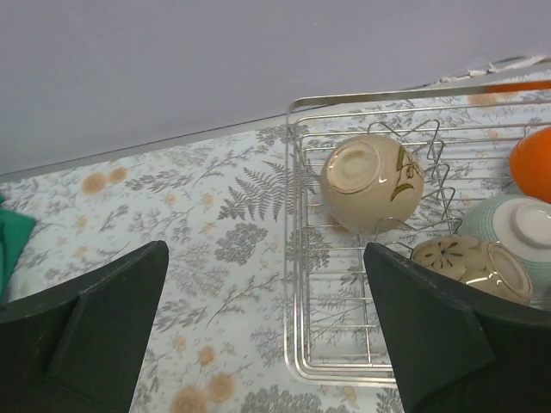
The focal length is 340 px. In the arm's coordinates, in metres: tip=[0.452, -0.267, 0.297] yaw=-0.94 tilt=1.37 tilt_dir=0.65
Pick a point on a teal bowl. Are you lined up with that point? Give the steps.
Teal bowl: pixel (515, 221)
Spot straight below the gripper: (291, 335)
Gap right in the image ≈ 0.229 m
Gap up in the image ≈ 0.094 m
Image right, in the arm's axes = (cos(yaw), sin(yaw)) = (cos(-0.94), sin(-0.94)) = (0.590, -0.808)
Image up, in the arm's axes = (-sin(yaw), cos(yaw)) = (0.808, 0.590)
Move = gap right × image right + gap up × image up = 0.229 × (0.590, -0.808) + 0.094 × (0.808, 0.590) = (0.211, -0.130) m
Goal = tip + move = (0.452, -0.267) + (0.211, -0.130) = (0.663, -0.397) m
Distance to move = √(0.211² + (-0.130)²) = 0.248 m
Lined up (within 0.02 m)? 0.248 ≥ 0.02, so no
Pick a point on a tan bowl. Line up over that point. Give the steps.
Tan bowl: pixel (372, 178)
Spot straight below the gripper: (291, 335)
Gap right in the image ≈ 0.090 m
Gap up in the image ≈ 0.133 m
Image right, in the arm's axes = (cos(yaw), sin(yaw)) = (cos(-0.94), sin(-0.94)) = (0.590, -0.808)
Image up, in the arm's axes = (-sin(yaw), cos(yaw)) = (0.808, 0.590)
Move = gap right × image right + gap up × image up = 0.090 × (0.590, -0.808) + 0.133 × (0.808, 0.590) = (0.161, 0.006) m
Goal = tip + move = (0.452, -0.267) + (0.161, 0.006) = (0.613, -0.261) m
Distance to move = √(0.161² + 0.006²) = 0.161 m
Lined up already (within 0.02 m)? 0.161 ≥ 0.02, so no
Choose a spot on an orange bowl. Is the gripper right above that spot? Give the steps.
Orange bowl: pixel (530, 155)
Spot straight below the gripper: (291, 335)
Gap right in the image ≈ 0.287 m
Gap up in the image ≈ 0.186 m
Image right, in the arm's axes = (cos(yaw), sin(yaw)) = (cos(-0.94), sin(-0.94)) = (0.590, -0.808)
Image up, in the arm's axes = (-sin(yaw), cos(yaw)) = (0.808, 0.590)
Move = gap right × image right + gap up × image up = 0.287 × (0.590, -0.808) + 0.186 × (0.808, 0.590) = (0.320, -0.122) m
Goal = tip + move = (0.452, -0.267) + (0.320, -0.122) = (0.772, -0.389) m
Distance to move = √(0.320² + (-0.122)²) = 0.342 m
Lined up (within 0.02 m)? 0.342 ≥ 0.02, so no
